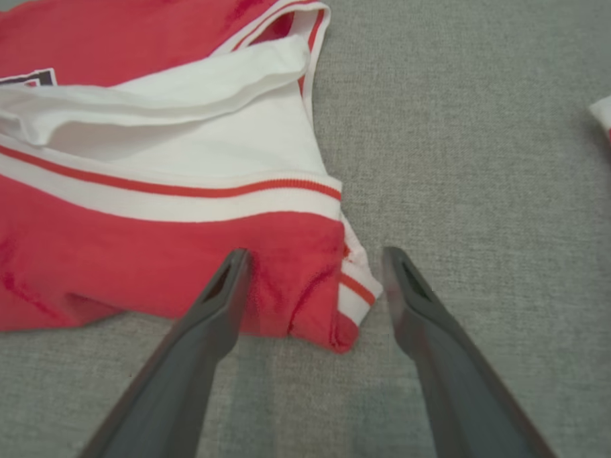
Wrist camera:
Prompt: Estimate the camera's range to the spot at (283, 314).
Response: 4.3 in

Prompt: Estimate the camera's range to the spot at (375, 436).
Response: 3.9 in

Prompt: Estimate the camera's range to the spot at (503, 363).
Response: 4.1 in

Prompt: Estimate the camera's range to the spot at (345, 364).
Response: 4.2 in

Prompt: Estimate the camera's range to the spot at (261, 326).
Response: 4.4 in

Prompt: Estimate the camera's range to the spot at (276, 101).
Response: 5.8 in

